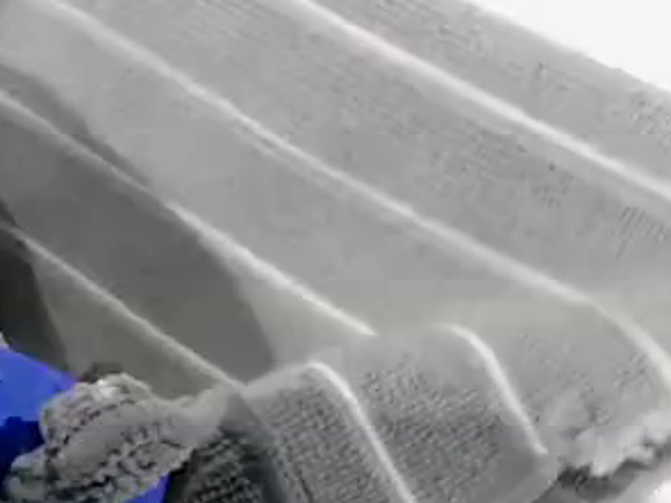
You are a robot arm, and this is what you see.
Where in the image do you see the towel, and how far from the camera (in cm)? Don't guess: give None if it isn't shown.
(349, 217), 20.6 centimetres
